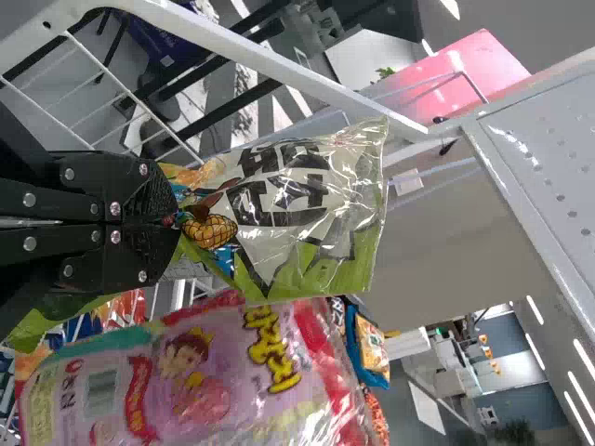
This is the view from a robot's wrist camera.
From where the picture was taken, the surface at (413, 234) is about 1.5 meters away.
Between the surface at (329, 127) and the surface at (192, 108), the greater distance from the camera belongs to the surface at (192, 108).
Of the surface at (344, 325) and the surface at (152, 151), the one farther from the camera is the surface at (152, 151).
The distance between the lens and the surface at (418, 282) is 1.6 meters.
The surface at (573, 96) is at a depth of 0.3 meters.
